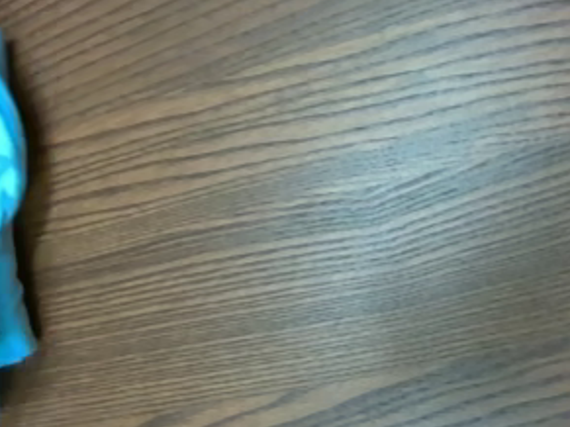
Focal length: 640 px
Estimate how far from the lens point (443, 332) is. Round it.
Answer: 30 centimetres
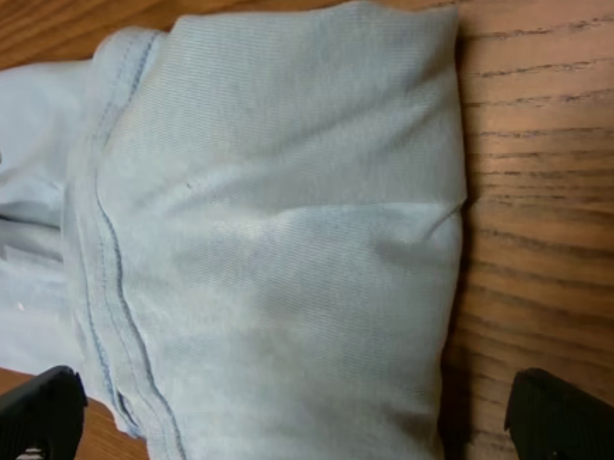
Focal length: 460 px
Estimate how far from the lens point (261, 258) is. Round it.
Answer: 14 centimetres
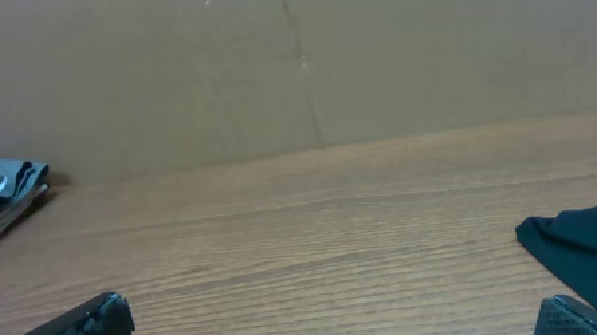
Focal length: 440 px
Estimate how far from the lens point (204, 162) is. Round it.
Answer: 69 centimetres
